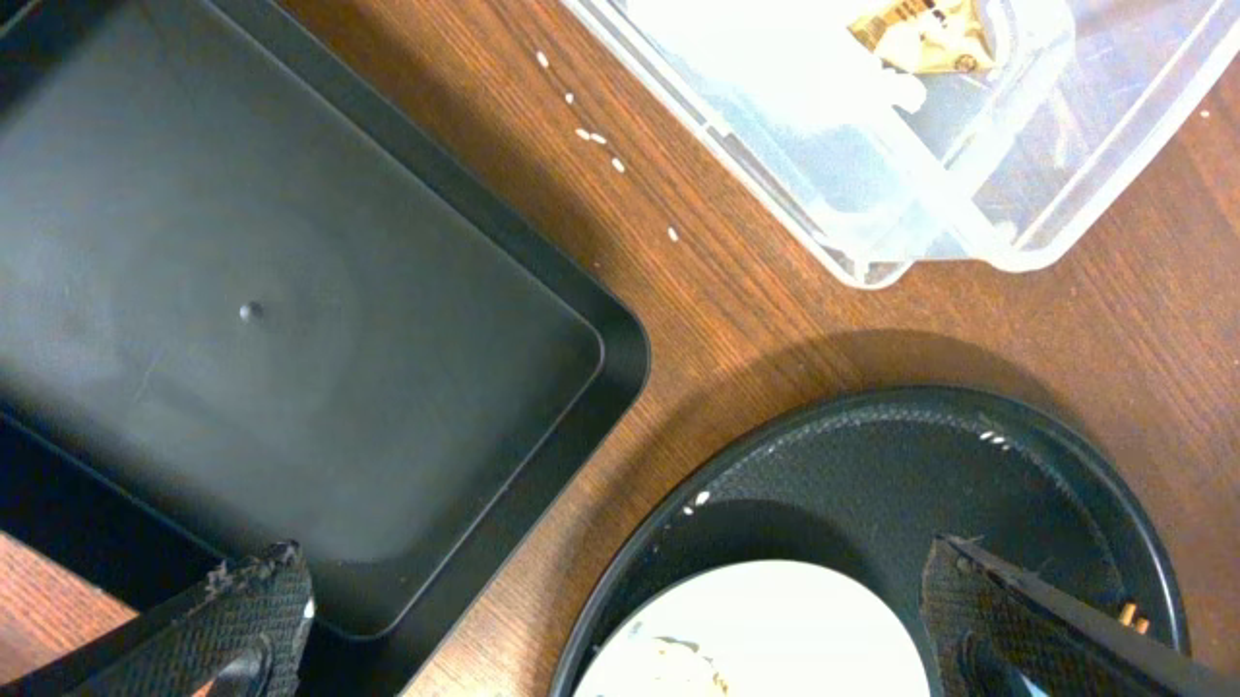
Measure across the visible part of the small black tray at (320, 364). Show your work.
Actual size ≈ 19.4 cm
Edges: (44, 550), (398, 111)
Apparent size = √((398 − 44)² + (550 − 111)²) = 564 px
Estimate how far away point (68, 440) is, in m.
0.233
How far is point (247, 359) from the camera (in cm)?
24.7
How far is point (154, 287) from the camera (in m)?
0.238
